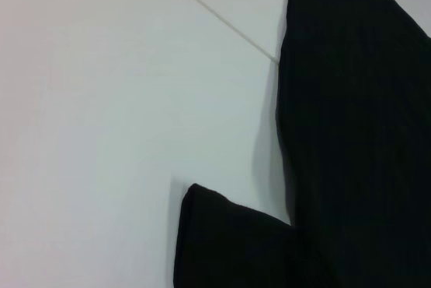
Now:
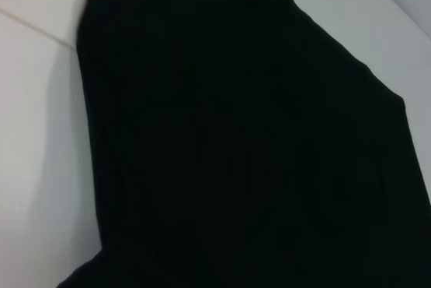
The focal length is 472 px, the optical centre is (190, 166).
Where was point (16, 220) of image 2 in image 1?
[247, 197]
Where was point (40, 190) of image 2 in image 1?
[262, 176]
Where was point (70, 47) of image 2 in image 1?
[276, 62]
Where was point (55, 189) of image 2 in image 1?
[271, 178]
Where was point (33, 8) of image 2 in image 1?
[250, 26]
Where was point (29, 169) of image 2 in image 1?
[254, 157]
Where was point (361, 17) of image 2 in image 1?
out of view
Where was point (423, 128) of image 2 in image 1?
out of view
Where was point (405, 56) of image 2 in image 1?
out of view
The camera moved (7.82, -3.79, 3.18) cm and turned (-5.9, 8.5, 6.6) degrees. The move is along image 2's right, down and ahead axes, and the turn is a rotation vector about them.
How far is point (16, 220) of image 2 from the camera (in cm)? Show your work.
Same point in image 1: (247, 197)
Lens distortion: small
Corrected for the turn = (247, 197) rotated by (5.9, -8.5, -6.6) degrees = (177, 146)
Shift in x = 177 - 16 = 161 px
Pixels from centre = 177 - 190 = -13 px
Depth = (focal length · move right - pixels from centre · move ahead) / shift = (472 · 7.82 - (-13) · 3.18) / 161 = (3691.04 - (-41.34)) / 161 = 3732.38 / 161 = 23.2 cm
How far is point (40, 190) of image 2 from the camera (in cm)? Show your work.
Same point in image 1: (262, 176)
Lens distortion: small
Corrected for the turn = (262, 176) rotated by (5.9, -8.5, -6.6) degrees = (190, 123)
Shift in x = 190 - 40 = 150 px
Pixels from centre = 190 - 190 = 0 px
Depth = (focal length · move right - pixels from centre · move ahead) / shift = (472 · 7.82 - 0 · 3.18) / 150 = (3691.04 - 0) / 150 = 3691.04 / 150 = 24.6 cm
